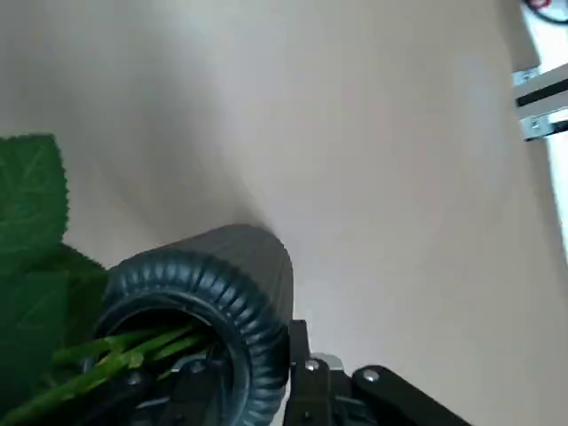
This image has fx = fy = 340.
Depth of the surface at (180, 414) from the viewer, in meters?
0.08 m
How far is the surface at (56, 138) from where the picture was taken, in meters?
0.31 m
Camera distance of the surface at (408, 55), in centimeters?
37 cm
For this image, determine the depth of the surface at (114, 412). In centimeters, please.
9 cm
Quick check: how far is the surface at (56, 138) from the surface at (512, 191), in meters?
0.48 m
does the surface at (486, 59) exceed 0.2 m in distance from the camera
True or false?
true
